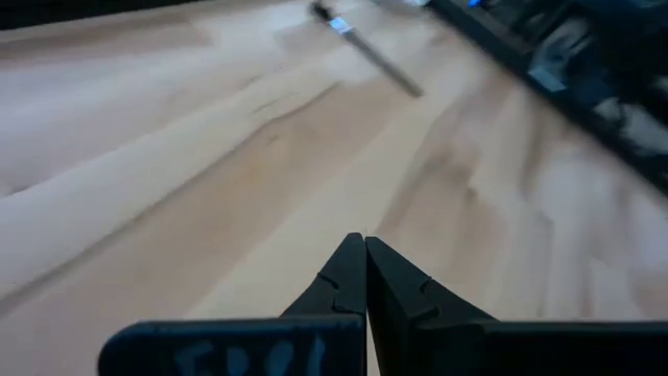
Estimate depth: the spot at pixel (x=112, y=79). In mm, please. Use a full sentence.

The distance between the lens and the spot at pixel (x=112, y=79) is 197 millimeters.

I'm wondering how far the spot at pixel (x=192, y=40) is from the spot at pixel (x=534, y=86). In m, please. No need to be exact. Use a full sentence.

The actual distance between the spot at pixel (x=534, y=86) and the spot at pixel (x=192, y=40) is close to 0.48 meters.

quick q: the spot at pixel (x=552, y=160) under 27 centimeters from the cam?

no

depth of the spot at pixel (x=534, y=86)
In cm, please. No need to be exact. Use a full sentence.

The spot at pixel (x=534, y=86) lies at roughly 51 centimeters from the camera.

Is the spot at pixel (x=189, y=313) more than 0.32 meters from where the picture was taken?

no

